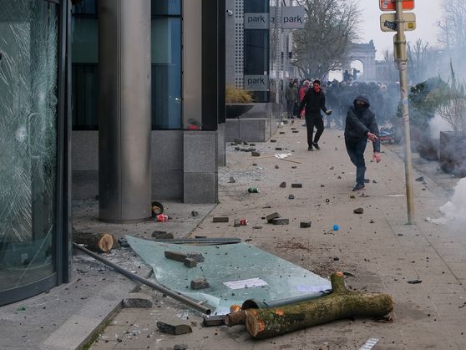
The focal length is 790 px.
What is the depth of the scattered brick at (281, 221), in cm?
1013.3
